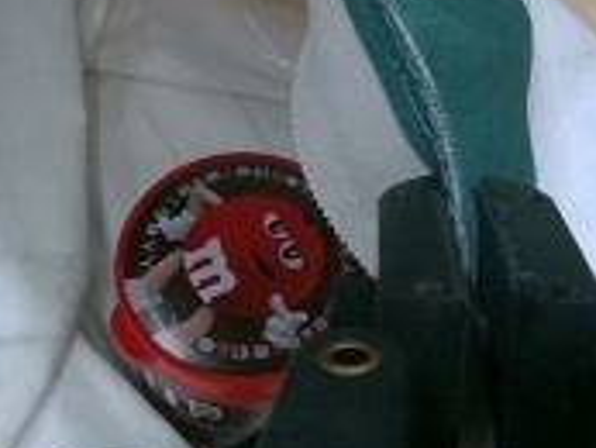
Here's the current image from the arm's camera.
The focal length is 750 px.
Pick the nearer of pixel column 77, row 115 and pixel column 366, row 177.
pixel column 366, row 177
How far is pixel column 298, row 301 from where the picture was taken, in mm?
185 millimetres
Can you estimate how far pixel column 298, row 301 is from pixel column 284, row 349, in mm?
12 millimetres
